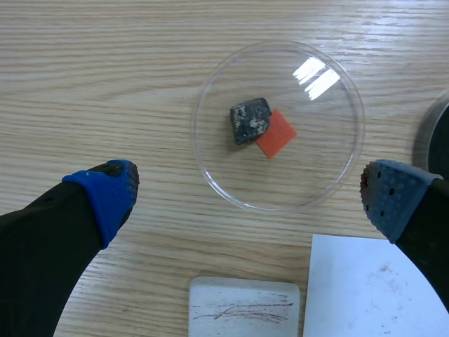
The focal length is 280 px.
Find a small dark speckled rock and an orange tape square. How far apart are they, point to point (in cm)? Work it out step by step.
Small dark speckled rock: at (250, 119), depth ~ 13.5 cm
Orange tape square: at (275, 133), depth ~ 15.6 cm
Difference in the image plane ~ 1.6 cm
Depth difference = 15.6 - 13.5 = 2.1 cm
Distance = sqrt(difference in the image plane**2 + depth difference**2) = sqrt(1.6**2 + 2.1**2) = 2.6 cm
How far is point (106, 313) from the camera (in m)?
0.177
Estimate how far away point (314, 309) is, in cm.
16.2
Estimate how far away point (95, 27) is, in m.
0.162
